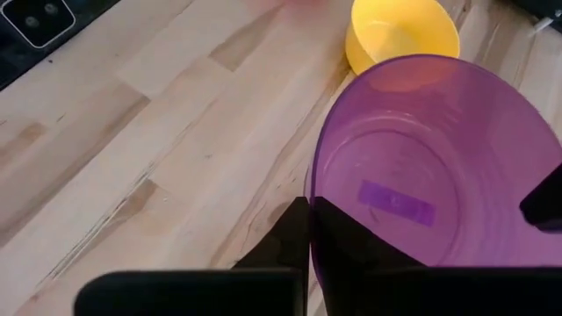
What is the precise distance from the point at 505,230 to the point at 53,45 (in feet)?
1.160

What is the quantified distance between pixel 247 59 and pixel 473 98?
21.4 centimetres

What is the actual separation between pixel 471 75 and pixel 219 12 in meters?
0.258

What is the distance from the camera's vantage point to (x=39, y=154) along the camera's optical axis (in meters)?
0.225

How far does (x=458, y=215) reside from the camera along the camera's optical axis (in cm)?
14.7

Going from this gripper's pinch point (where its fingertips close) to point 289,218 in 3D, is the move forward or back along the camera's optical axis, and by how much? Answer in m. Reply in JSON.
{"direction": "back", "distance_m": 0.025}

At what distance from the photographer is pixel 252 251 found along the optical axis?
6.5 centimetres

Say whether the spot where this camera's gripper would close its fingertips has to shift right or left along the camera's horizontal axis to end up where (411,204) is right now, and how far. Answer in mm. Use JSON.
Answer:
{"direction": "right", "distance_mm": 54}

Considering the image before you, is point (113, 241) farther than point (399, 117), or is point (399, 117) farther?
point (113, 241)

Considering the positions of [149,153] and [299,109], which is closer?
[149,153]

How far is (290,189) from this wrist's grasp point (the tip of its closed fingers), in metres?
0.151

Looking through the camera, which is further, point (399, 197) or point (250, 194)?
point (250, 194)

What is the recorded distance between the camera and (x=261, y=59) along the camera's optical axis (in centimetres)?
29.4

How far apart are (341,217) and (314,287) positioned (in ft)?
0.588

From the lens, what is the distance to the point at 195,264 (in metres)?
0.225

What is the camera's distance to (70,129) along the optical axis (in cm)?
23.5

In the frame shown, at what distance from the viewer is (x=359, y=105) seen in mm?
139

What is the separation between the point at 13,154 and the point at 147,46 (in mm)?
141

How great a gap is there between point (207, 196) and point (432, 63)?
0.190 meters

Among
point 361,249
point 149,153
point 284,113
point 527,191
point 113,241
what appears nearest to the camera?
point 361,249

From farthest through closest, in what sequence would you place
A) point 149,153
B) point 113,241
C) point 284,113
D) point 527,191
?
point 284,113
point 149,153
point 113,241
point 527,191

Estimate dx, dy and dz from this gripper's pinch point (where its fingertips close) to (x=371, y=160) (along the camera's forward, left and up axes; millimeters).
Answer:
(37, -33, 18)

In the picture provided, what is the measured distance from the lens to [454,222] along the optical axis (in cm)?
14.7

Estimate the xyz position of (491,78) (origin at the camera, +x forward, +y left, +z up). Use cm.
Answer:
(13.4, -9.7, 3.9)

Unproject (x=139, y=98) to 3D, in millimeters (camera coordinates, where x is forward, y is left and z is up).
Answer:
(255, 133, 55)

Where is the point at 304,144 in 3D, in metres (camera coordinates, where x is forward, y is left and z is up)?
(0.276, -0.017, 0.015)

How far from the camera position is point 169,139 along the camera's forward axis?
25.0cm
